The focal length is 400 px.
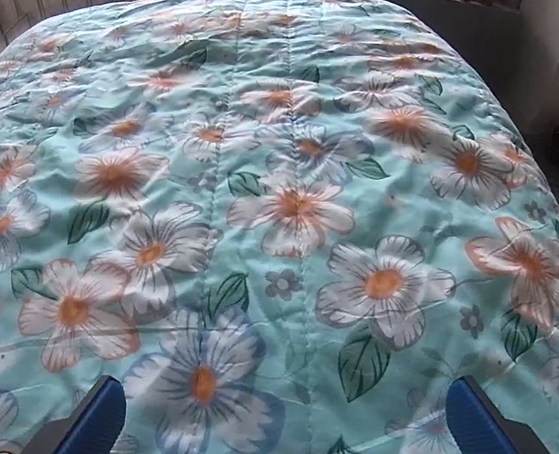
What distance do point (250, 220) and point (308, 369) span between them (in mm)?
91

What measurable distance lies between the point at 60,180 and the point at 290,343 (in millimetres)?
191

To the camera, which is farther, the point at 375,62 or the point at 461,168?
the point at 375,62

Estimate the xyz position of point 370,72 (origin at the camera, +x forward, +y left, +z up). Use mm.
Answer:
(333, -81, 140)

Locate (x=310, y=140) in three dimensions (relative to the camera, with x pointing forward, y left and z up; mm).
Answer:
(271, -21, 60)

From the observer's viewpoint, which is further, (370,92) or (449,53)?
(449,53)

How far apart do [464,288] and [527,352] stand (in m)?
0.052

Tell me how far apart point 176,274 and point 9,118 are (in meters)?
0.265

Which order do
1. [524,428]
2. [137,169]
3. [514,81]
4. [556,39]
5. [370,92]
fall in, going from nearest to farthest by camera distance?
[524,428], [137,169], [370,92], [556,39], [514,81]

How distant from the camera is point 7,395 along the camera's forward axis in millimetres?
148

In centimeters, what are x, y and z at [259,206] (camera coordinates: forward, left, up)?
(23.1, 1.2, 1.2)

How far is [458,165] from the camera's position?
0.256 metres

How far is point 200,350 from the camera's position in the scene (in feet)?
0.569

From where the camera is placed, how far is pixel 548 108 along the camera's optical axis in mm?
1129

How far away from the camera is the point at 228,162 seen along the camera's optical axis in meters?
0.256

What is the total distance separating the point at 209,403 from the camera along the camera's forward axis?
6.28 inches

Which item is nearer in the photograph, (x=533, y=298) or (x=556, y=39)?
(x=533, y=298)

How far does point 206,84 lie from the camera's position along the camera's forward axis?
0.327 meters

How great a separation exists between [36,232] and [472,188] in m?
0.282

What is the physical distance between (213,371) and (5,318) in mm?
122

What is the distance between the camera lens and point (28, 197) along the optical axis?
234 millimetres

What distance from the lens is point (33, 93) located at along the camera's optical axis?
0.333 meters

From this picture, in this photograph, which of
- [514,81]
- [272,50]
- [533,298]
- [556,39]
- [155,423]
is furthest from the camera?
[514,81]
